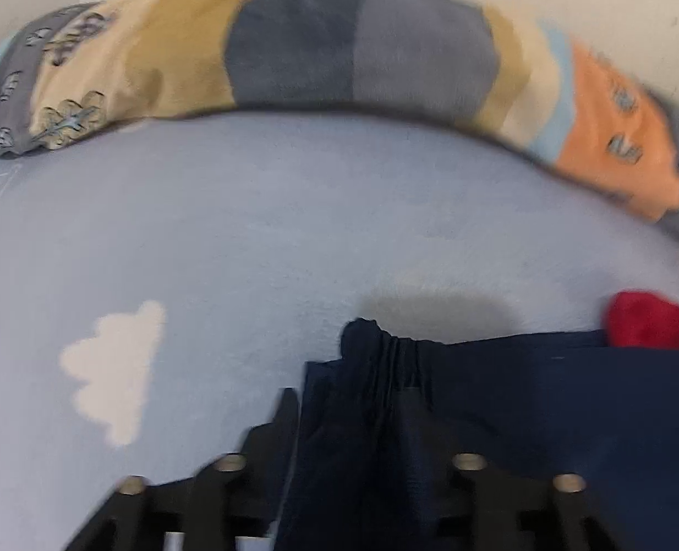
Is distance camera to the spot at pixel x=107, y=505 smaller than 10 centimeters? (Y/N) Y
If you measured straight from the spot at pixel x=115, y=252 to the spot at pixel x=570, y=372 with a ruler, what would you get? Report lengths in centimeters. 29.9 centimeters
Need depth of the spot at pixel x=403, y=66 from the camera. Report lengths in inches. 9.3 inches
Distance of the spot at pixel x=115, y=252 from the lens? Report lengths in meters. 0.200 meters
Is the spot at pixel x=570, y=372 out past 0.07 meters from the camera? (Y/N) Y
